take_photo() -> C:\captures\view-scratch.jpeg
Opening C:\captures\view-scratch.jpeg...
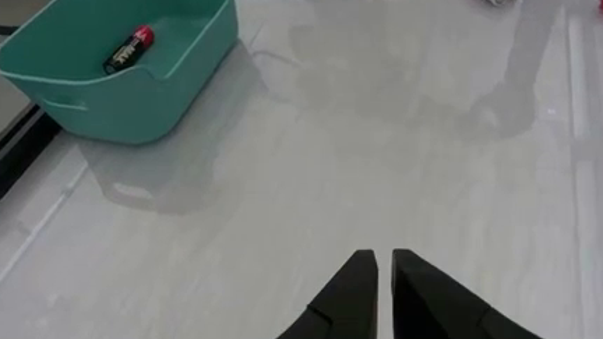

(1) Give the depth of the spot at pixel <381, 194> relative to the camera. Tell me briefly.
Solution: Roughly 24.0 centimeters from the viewpoint.
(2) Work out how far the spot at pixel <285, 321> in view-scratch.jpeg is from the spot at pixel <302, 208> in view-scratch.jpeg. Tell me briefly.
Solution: My estimate is 6.3 centimeters.
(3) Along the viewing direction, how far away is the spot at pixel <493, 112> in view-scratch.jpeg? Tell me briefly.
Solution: Maybe 26.4 centimeters.
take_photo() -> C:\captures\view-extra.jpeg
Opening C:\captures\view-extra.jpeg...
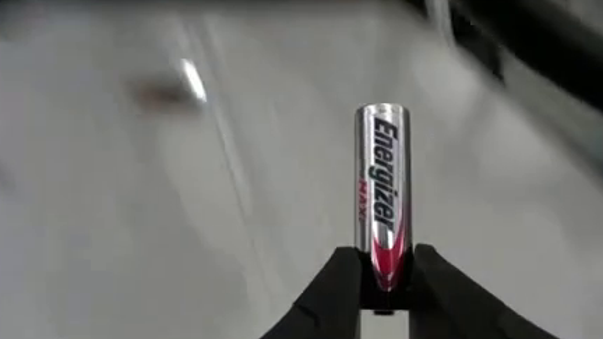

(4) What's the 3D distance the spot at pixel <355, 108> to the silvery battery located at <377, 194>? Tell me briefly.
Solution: Roughly 31.4 centimeters in a straight line.
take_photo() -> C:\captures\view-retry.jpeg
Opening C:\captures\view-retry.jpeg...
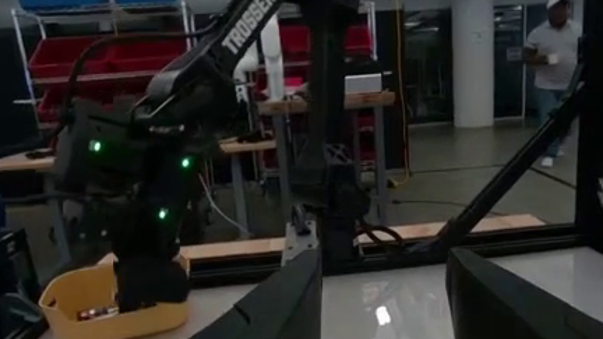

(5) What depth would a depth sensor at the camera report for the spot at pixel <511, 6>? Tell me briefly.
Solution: The depth is 493.4 centimeters.
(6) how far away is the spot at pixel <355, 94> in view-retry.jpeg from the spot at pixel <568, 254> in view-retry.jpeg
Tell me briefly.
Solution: 214.1 centimeters or so.
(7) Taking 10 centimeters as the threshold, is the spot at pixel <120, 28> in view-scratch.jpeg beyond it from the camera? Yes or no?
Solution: yes
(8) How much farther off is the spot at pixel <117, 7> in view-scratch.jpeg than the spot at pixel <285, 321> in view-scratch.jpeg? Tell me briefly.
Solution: Roughly 15.1 centimeters.
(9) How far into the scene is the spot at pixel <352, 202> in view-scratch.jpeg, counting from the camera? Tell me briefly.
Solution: That's 24.0 centimeters.
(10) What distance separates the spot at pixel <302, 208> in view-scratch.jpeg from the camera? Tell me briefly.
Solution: Estimated at 24.4 centimeters.
